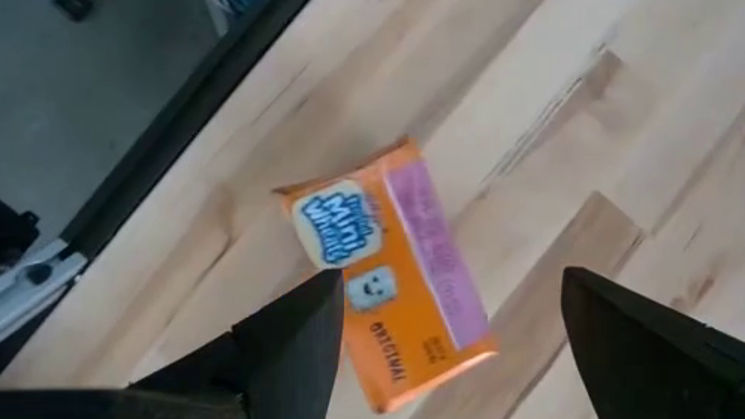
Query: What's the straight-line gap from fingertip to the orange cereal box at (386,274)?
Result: 3.4 centimeters
